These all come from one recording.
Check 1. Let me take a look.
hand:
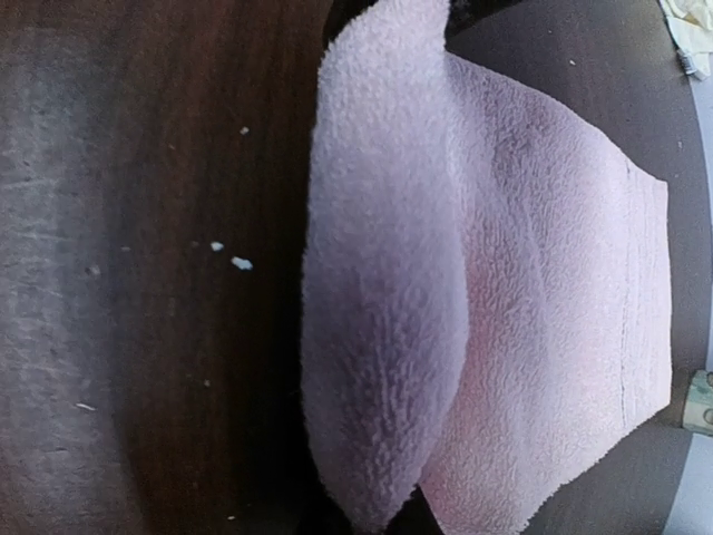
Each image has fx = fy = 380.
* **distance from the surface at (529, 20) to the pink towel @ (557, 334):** 0.146m
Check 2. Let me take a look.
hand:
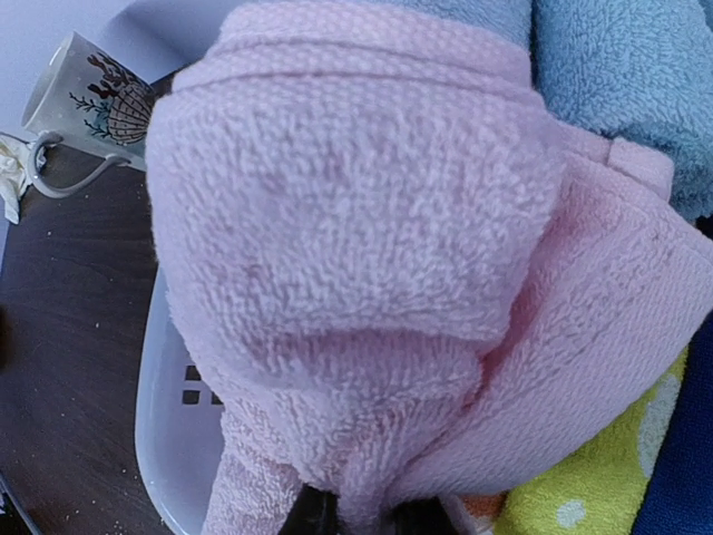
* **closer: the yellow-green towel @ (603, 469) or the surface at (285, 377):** the surface at (285, 377)
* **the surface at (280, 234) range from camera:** 0.057m
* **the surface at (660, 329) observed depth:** 0.065m
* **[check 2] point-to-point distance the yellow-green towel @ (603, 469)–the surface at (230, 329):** 0.114m
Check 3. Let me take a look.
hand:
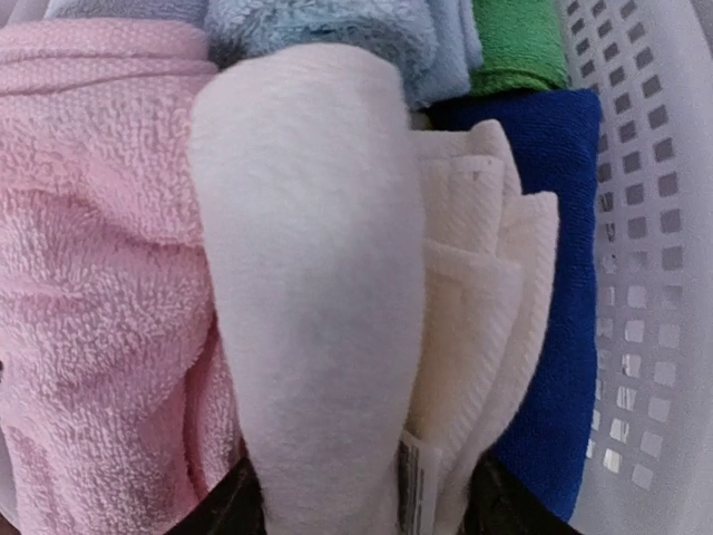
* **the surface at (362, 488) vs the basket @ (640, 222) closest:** the surface at (362, 488)
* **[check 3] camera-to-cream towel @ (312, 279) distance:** 0.057m
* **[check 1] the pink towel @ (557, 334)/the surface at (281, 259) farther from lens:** the pink towel @ (557, 334)
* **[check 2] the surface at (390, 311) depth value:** 0.061m
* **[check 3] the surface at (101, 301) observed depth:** 0.066m
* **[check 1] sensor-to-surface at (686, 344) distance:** 0.280m
